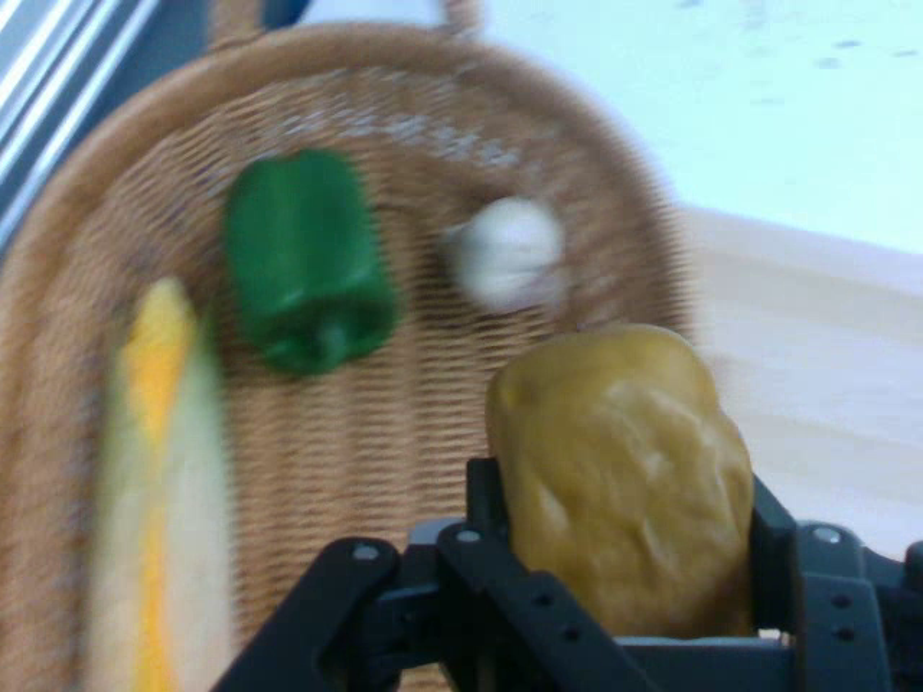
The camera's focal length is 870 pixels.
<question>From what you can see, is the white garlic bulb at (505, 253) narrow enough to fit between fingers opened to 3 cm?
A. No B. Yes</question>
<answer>A.</answer>
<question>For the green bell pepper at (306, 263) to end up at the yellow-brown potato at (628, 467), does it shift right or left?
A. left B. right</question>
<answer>B.</answer>
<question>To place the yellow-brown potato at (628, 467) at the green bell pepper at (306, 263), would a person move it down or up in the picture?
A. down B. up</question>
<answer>B.</answer>
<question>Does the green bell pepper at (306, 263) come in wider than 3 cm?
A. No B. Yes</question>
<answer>B.</answer>
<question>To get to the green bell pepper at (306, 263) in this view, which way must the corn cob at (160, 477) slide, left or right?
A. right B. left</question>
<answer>A.</answer>
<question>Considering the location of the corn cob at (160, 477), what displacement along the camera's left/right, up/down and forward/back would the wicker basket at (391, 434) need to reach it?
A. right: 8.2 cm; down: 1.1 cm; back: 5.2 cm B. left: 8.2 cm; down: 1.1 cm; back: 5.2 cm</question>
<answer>B.</answer>
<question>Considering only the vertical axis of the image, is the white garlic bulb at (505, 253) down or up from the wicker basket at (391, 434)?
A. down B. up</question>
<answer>B.</answer>
